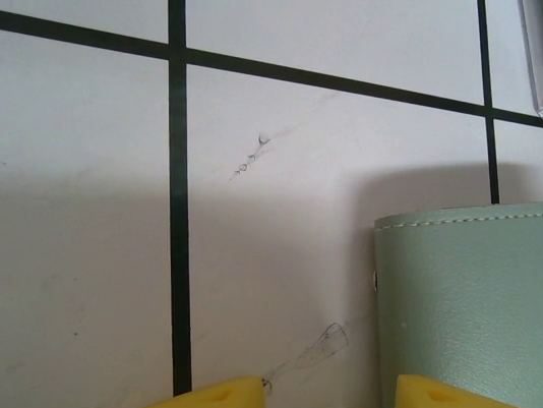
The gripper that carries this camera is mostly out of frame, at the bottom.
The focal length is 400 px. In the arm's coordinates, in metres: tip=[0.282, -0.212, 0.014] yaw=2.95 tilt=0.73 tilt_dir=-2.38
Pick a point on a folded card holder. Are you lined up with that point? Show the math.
Folded card holder: pixel (498, 305)
Where the gripper would land if it went straight down: (314, 386)
Offset right in the image ≈ 0.039 m
Offset up in the image ≈ 0.021 m
Image right, in the arm's axes = (cos(yaw), sin(yaw)) = (cos(2.95), sin(2.95)) = (-0.982, 0.190)
Image up, in the arm's axes = (-sin(yaw), cos(yaw)) = (-0.190, -0.982)
Move = offset right × image right + offset up × image up = 0.039 × (-0.982, 0.190) + 0.021 × (-0.190, -0.982) = (-0.042, -0.013) m
New position = tip + move = (0.282, -0.212) + (-0.042, -0.013) = (0.240, -0.225) m
Length of the move = √((-0.042)² + (-0.013)²) = 0.044 m
Lined up (within 0.02 m)? 0.044 ≥ 0.02, so no
